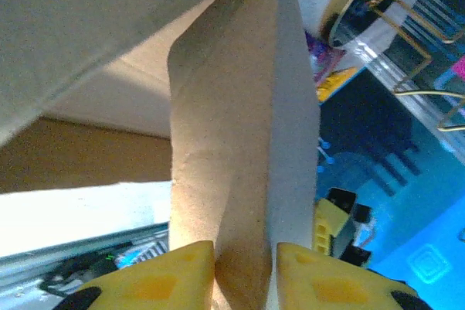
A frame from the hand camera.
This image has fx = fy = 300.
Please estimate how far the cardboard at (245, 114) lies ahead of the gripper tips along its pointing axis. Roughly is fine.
That'd be 0.03 metres.
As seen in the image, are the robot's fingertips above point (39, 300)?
Yes.
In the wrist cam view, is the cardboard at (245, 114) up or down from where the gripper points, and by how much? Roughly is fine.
Jog 0.04 metres up.
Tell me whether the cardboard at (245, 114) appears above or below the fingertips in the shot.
In the shot, the cardboard at (245, 114) is above the fingertips.
